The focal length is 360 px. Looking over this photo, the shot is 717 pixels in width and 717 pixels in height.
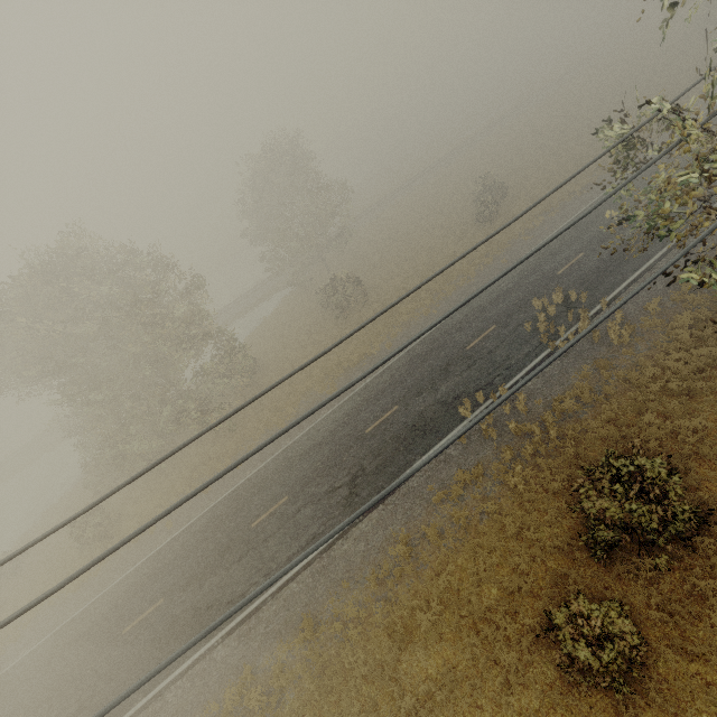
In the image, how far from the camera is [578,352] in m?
17.0

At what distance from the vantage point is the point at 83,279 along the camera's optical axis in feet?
66.6

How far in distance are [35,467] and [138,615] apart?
112 feet

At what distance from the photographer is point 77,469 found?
3400cm

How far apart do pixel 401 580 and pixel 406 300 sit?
19537 millimetres

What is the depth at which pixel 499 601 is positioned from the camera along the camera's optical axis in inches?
456

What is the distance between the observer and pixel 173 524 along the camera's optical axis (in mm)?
21391

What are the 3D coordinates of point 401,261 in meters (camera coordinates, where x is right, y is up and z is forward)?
(4.02, 9.03, 33.41)

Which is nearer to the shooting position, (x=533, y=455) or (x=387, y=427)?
(x=533, y=455)

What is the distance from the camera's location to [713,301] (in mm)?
15742

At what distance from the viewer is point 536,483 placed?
44.8 ft

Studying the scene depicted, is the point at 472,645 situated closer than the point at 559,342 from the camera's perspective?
Yes

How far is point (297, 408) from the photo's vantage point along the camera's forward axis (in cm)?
2423

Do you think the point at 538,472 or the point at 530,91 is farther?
the point at 530,91

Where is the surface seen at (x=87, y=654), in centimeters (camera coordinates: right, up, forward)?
(-1278, -1400, 1694)

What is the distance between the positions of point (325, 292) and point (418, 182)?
28.2m

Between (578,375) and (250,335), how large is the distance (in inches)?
1182

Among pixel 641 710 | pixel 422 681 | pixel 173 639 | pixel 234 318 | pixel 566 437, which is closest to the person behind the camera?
pixel 641 710

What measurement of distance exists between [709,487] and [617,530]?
12.7ft

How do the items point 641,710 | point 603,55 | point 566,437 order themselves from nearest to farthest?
point 641,710, point 566,437, point 603,55
